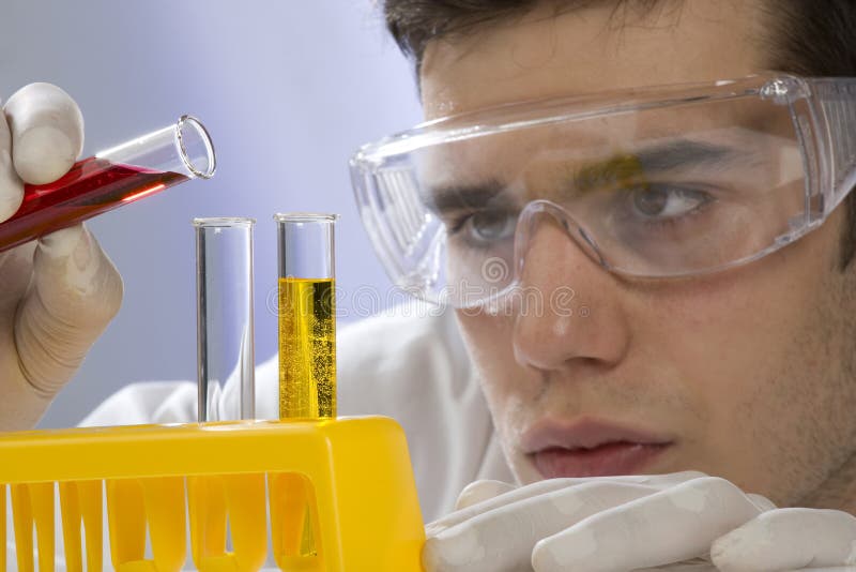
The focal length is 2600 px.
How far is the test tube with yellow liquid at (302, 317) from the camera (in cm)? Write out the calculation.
Endpoints: (306, 214), (305, 419)
Actual span ≈ 5.1 cm
Span in pixels = √((306 - 305)² + (419 - 214)²) = 205 px
Depth = focal length × actual span / span in pixels = 2600 × 5.1 / 205 = 64.7 cm
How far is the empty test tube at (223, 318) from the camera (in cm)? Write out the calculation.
Endpoints: (223, 217), (226, 420)
Actual span ≈ 5.1 cm
Span in pixels = √((226 - 223)² + (420 - 217)²) = 203 px
Depth = focal length × actual span / span in pixels = 2600 × 5.1 / 203 = 65.3 cm
